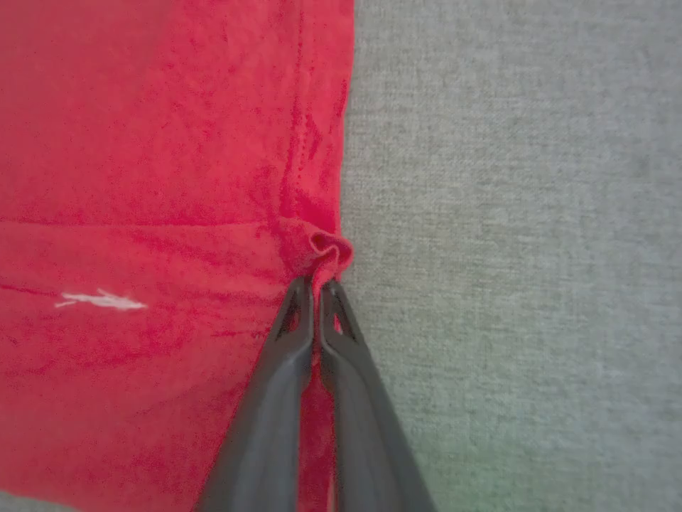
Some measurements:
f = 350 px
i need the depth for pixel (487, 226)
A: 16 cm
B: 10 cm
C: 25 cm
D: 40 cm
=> B
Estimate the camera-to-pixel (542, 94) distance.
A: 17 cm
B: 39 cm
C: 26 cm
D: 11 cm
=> D
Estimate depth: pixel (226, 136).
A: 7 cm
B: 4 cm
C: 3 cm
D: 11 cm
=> D
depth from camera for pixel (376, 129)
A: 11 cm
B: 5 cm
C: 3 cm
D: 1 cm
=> A
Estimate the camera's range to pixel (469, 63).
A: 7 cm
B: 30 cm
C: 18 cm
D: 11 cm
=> D
